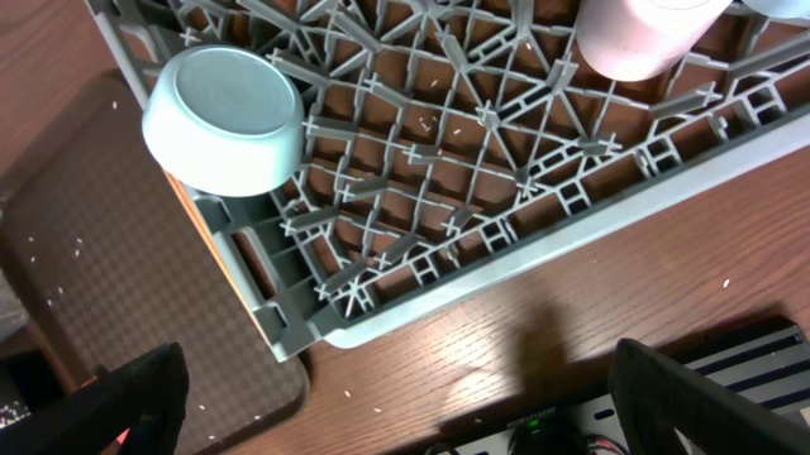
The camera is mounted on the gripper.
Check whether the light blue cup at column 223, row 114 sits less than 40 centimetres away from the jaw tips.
yes
